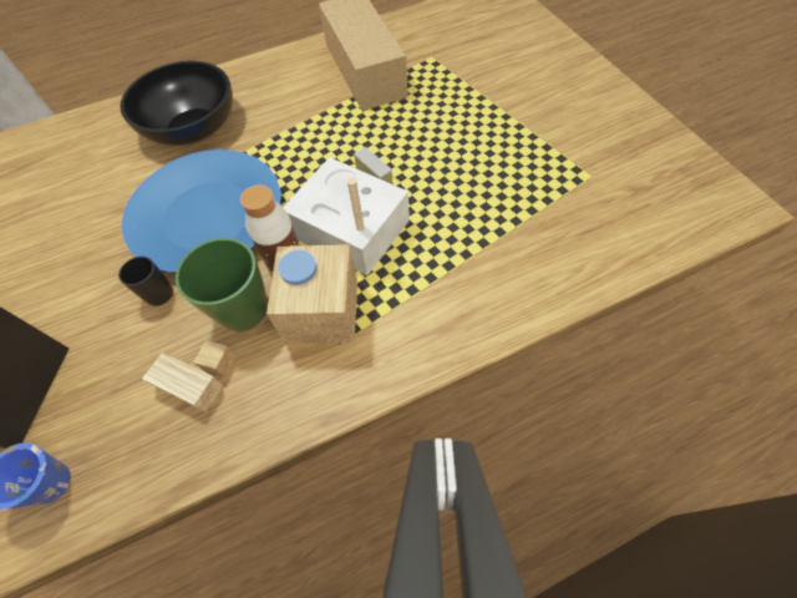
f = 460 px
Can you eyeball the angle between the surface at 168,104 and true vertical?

52°

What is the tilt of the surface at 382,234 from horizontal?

89°

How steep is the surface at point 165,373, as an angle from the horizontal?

0°

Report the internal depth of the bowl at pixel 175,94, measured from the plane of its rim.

2 in

